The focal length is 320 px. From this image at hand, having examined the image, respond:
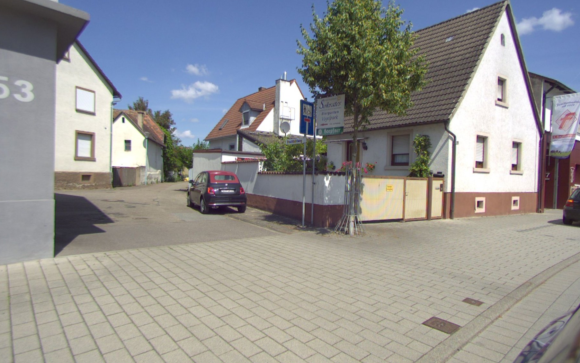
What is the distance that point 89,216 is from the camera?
368 inches

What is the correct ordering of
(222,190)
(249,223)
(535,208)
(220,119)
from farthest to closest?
(220,119) → (535,208) → (222,190) → (249,223)

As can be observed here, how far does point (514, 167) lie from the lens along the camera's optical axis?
14541mm

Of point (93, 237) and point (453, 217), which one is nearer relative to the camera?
point (93, 237)

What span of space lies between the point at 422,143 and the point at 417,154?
69cm

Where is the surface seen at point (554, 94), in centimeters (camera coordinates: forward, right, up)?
(1677, 1372, 435)

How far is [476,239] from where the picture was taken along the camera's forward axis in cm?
809

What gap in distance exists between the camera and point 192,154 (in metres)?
21.5

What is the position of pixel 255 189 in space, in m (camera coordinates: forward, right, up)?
(12.95, -1.40, -0.31)

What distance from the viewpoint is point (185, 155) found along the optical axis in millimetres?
21936

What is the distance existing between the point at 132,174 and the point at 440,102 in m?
24.5

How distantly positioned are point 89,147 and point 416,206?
2001 cm

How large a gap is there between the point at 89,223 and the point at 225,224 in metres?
3.47

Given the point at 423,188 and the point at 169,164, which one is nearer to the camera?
the point at 423,188

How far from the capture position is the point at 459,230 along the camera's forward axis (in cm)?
922

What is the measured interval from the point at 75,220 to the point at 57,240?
2847 millimetres

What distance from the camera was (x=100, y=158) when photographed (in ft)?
69.0

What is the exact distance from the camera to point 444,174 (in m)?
11.9

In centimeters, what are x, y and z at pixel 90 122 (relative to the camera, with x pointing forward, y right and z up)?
(2033, -1281, 363)

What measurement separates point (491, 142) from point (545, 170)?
533 centimetres

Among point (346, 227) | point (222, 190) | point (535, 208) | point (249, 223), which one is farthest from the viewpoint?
point (535, 208)

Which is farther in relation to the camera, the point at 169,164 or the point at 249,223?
the point at 169,164

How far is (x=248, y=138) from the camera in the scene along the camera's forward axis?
22061 mm
